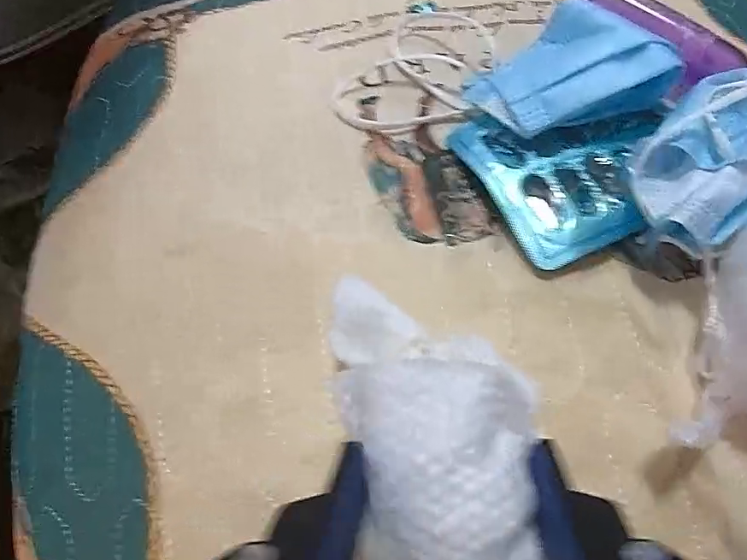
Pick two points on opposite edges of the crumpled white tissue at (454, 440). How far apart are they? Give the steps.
Physical span ≈ 4.1 cm
Opposite edges: (362, 448), (538, 434)
Apparent span = √((538 − 362)² + (448 − 434)²) = 177 px
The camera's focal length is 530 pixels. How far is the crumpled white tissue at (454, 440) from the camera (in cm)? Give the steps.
Depth = focal length × physical span ÷ apparent span = 530 × 4.1 ÷ 177 = 12.3 cm
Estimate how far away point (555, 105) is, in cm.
17.2
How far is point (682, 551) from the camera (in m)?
0.137
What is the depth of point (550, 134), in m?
0.181
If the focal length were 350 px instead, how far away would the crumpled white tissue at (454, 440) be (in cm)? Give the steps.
Depth = focal length × physical span ÷ apparent span = 350 × 4.1 ÷ 177 = 8.1 cm
